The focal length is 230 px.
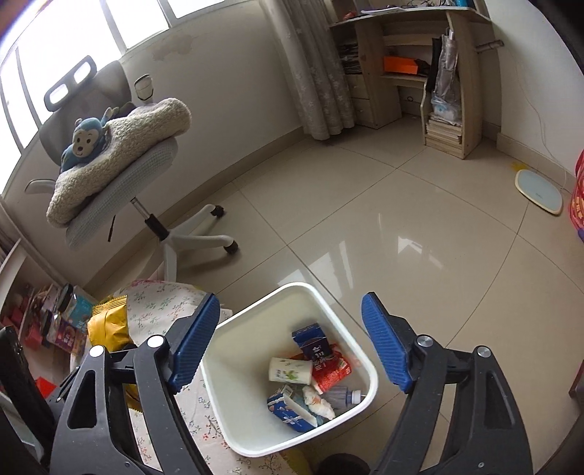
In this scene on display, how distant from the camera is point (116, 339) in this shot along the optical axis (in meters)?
0.144

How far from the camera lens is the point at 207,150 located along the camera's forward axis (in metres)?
1.211

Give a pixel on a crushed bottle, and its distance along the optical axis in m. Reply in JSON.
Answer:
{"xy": [341, 396], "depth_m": 0.373}

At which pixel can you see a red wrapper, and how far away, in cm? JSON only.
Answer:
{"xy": [330, 371], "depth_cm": 39.7}

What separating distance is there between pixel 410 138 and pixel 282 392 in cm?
128.0

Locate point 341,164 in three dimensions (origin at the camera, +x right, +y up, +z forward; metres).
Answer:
(0.244, 0.367, 1.063)

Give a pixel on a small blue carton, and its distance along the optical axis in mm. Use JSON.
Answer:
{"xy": [312, 342], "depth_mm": 406}

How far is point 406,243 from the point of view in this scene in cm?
64.2

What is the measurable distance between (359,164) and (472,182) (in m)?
0.547

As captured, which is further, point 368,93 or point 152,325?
point 368,93

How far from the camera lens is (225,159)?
1294 mm

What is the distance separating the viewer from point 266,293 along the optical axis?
2.305 feet

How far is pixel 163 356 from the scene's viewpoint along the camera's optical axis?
72 millimetres

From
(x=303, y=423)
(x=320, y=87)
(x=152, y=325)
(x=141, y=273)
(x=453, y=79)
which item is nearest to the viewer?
(x=303, y=423)

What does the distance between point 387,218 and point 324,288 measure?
1.100ft

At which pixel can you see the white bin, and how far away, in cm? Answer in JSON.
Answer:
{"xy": [219, 369], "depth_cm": 32.9}

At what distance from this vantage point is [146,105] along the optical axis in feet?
1.940

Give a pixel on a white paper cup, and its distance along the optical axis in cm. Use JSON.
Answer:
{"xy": [290, 369], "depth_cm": 41.0}

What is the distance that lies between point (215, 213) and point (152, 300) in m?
0.672

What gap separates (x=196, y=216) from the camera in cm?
100.3

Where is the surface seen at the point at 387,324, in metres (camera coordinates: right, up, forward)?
(0.043, -0.039, 0.090)

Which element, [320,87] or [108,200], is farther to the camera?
[320,87]
